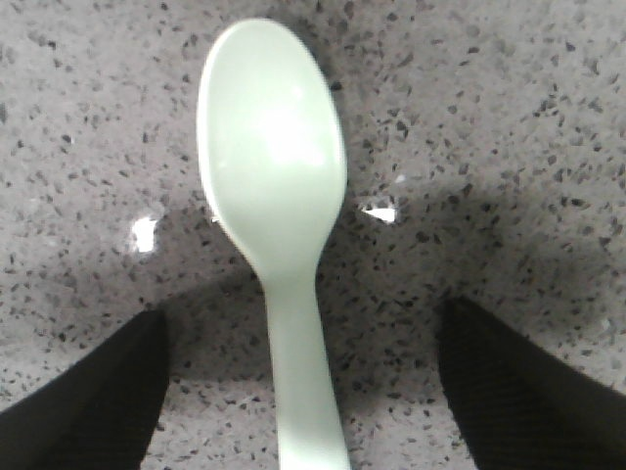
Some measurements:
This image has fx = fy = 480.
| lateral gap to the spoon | 0.7 cm to the left |
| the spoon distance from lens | 10.6 cm |
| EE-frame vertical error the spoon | 4.8 cm up |
